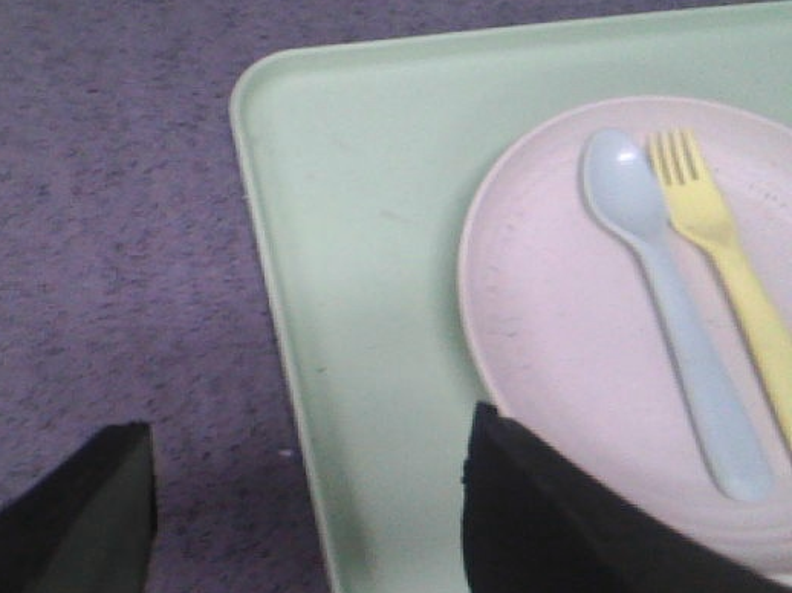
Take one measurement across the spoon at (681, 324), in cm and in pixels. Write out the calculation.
Real span ≈ 16.2 cm
Opposite edges: (595, 133), (761, 498)
Span in the image = sqrt((761 - 595)^2 + (498 - 133)^2) = 401 px
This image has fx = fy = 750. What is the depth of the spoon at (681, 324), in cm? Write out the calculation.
Depth = focal length * real span / span in the image = 750 * 16.2 / 401 = 30.3 cm
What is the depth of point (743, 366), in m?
0.305
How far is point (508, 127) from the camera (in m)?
0.346
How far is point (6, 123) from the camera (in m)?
0.333
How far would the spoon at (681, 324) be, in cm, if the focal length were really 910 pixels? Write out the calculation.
Depth = focal length * real span / span in the image = 910 * 16.2 / 401 = 36.8 cm
